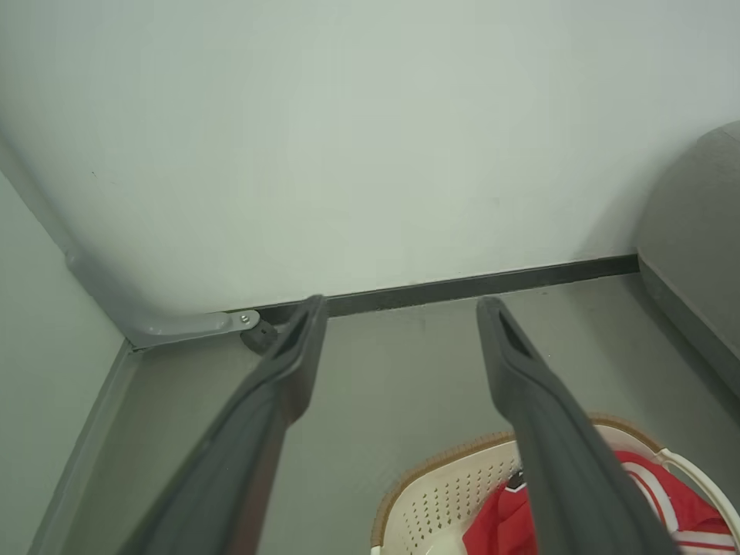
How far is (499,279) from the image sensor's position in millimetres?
695

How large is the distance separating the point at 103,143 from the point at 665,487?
0.754 meters

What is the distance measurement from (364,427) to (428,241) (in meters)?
0.319

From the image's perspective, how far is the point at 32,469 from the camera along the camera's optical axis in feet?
1.413

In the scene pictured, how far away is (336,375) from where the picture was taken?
621mm

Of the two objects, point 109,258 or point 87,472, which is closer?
point 87,472

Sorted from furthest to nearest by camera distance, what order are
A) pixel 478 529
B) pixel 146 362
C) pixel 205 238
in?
pixel 146 362 > pixel 205 238 > pixel 478 529

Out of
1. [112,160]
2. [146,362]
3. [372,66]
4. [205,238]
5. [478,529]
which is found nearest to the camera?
[478,529]

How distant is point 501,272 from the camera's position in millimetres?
690

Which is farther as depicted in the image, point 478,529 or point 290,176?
point 290,176

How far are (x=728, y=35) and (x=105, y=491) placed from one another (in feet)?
3.508

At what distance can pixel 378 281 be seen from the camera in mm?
684

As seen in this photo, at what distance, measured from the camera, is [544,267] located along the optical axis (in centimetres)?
68.9

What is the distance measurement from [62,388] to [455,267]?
0.615 m

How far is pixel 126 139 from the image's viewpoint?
503 mm

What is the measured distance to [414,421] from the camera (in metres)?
0.544

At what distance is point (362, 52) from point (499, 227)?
34.4 cm

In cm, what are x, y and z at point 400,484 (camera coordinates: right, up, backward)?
(2.9, -19.4, -33.5)

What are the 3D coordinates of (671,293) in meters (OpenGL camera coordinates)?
(0.475, -0.024, -0.531)

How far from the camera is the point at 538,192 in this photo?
58.8 cm

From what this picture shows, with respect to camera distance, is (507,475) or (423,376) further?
(423,376)

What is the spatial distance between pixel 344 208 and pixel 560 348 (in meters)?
0.433

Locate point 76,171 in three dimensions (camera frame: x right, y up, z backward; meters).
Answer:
(-0.393, 0.143, -0.522)
